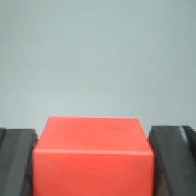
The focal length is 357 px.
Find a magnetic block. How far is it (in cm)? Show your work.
Pixel: (93, 177)
Edge pixels: (33, 177), (153, 177)
Size in pixels = 153 − 33 = 120 px
Physical size ≈ 3.5 cm
Distance = focal length × physical size ÷ size in pixels = 357 × 3.5 ÷ 120 = 10.4 cm
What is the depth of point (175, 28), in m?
1.854
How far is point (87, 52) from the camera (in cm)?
168.4
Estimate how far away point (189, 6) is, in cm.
202.4
